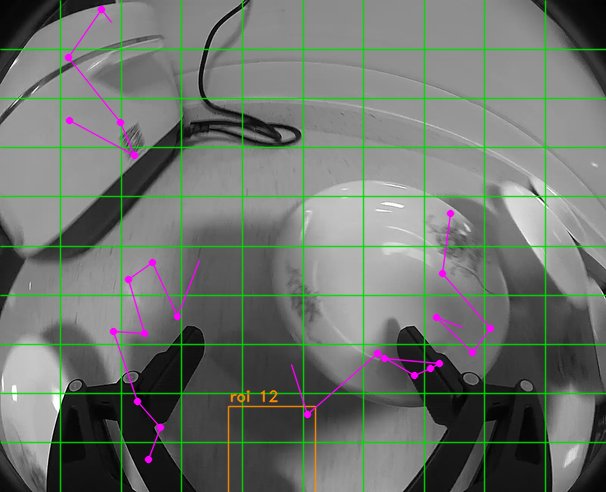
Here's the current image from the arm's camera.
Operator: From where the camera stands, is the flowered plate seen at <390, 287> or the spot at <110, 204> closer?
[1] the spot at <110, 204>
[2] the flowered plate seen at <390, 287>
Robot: 2
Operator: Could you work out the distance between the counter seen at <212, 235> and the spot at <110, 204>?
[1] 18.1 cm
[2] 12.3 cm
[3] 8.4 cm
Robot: 2
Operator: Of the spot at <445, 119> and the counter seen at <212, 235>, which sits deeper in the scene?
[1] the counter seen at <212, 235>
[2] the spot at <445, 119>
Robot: 2
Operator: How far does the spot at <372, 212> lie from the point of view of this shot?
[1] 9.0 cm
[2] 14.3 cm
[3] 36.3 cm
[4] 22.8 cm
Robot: 2
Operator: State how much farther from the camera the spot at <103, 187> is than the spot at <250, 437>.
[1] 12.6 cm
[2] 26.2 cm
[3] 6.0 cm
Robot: 3
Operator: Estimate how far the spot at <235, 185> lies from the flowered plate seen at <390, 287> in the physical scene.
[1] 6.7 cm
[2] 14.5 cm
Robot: 2
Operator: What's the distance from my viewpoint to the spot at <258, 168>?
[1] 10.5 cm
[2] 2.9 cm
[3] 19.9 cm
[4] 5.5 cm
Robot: 3
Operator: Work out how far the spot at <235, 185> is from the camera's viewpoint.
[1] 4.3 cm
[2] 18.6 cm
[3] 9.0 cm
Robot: 2
